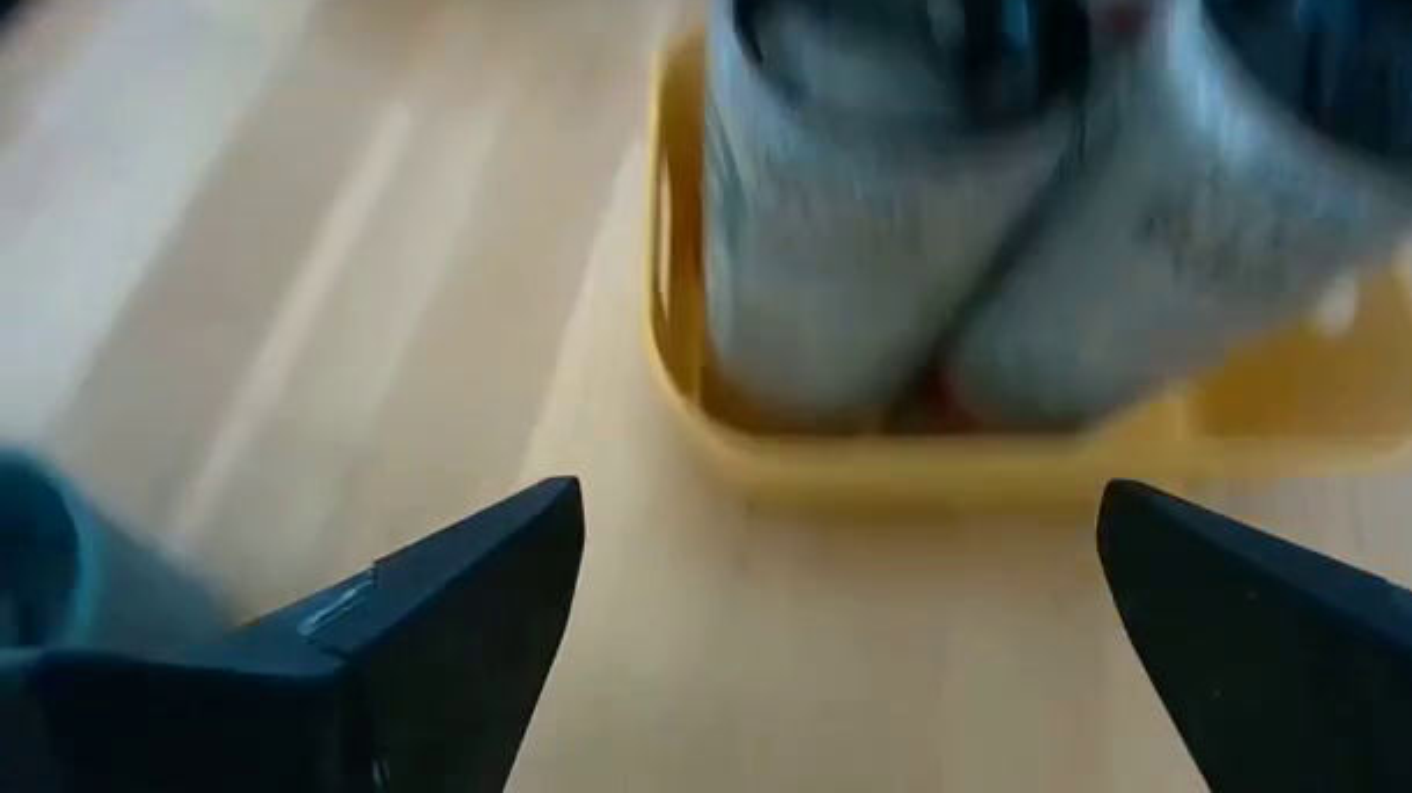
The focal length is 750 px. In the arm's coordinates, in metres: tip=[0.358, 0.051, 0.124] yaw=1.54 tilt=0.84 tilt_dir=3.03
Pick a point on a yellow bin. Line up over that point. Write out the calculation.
Yellow bin: at (1315, 406)
Spot straight below the gripper: (745, 652)
Gap right in the image ≈ 0.170 m
Gap up in the image ≈ 0.066 m
Image right, in the arm's axes = (cos(yaw), sin(yaw)) = (cos(1.54), sin(1.54)) = (0.031, 1.000)
Image up, in the arm's axes = (-sin(yaw), cos(yaw)) = (-1.000, 0.031)
Move = gap right * image right + gap up * image up = 0.170 * (0.031, 1.000) + 0.066 * (-1.000, 0.031) = (-0.061, 0.172) m
Goal = tip + move = (0.358, 0.051) + (-0.061, 0.172) = (0.297, 0.223) m
Length of the move = sqrt((-0.061)^2 + 0.172^2) = 0.182 m
Lined up before the move (within 0.02 m)? 0.182 >= 0.02, so no
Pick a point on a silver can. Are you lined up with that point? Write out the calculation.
Silver can: at (1223, 212)
Spot straight below the gripper: (745, 652)
Gap right in the image ≈ 0.065 m
Gap up in the image ≈ 0.046 m
Image right, in the arm's axes = (cos(yaw), sin(yaw)) = (cos(1.54), sin(1.54)) = (0.031, 1.000)
Image up, in the arm's axes = (-sin(yaw), cos(yaw)) = (-1.000, 0.031)
Move = gap right * image right + gap up * image up = 0.065 * (0.031, 1.000) + 0.046 * (-1.000, 0.031) = (-0.044, 0.066) m
Goal = tip + move = (0.358, 0.051) + (-0.044, 0.066) = (0.314, 0.117) m
Length of the move = sqrt((-0.044)^2 + 0.066^2) = 0.079 m
Lined up (within 0.02 m)? 0.079 >= 0.02, so no
